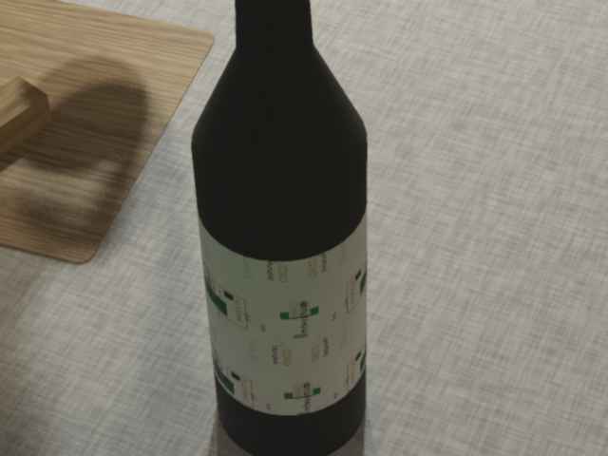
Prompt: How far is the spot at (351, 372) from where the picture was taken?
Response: Around 80.4 cm.

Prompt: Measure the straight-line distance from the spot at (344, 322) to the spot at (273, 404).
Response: Around 5.9 cm.

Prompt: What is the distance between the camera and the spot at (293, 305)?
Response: About 74.5 cm from the camera.

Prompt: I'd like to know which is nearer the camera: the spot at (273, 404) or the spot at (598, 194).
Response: The spot at (273, 404), I think.

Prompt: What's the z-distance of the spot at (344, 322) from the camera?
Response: Roughly 77.1 cm from the viewpoint.

